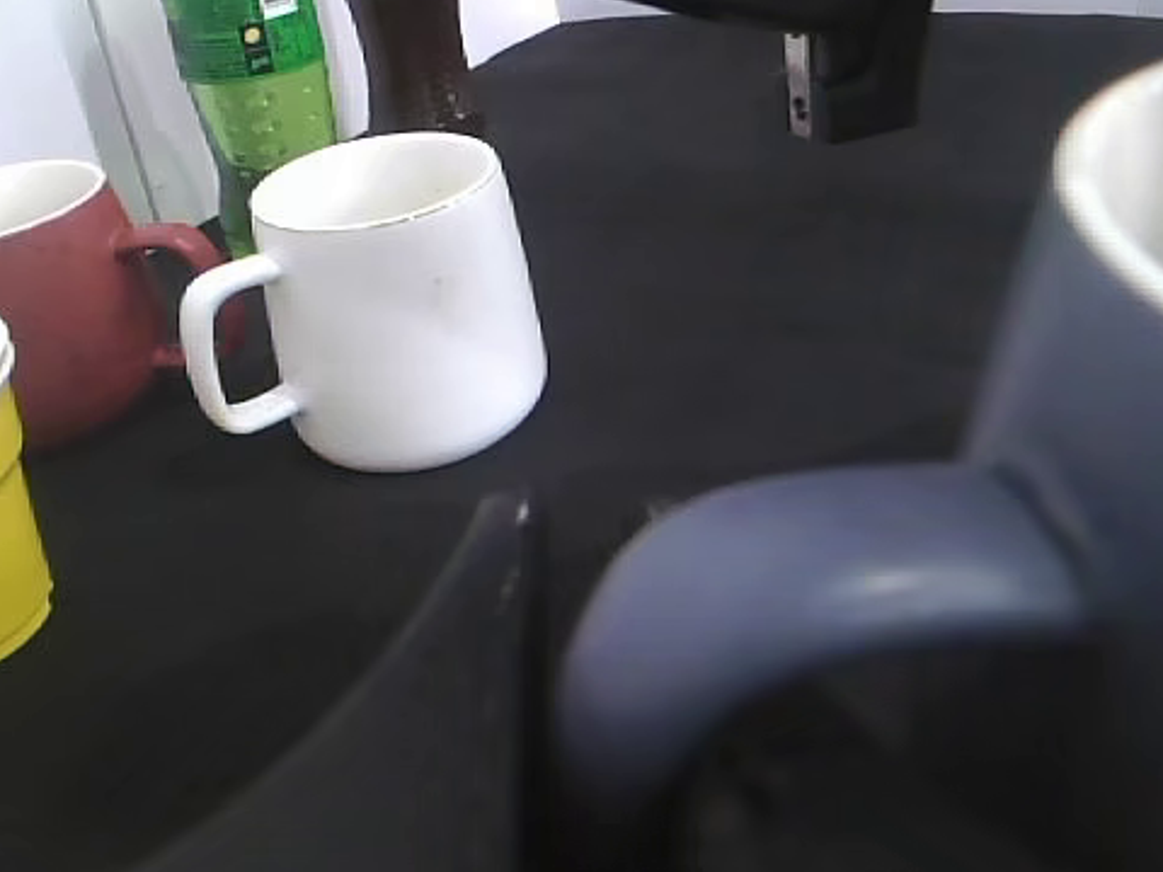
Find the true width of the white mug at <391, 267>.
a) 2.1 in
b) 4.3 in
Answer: b
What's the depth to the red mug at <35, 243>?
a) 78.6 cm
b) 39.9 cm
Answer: b
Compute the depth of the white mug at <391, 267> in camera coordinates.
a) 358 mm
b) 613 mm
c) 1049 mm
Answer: a
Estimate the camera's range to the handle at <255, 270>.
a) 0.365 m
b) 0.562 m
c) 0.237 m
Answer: a
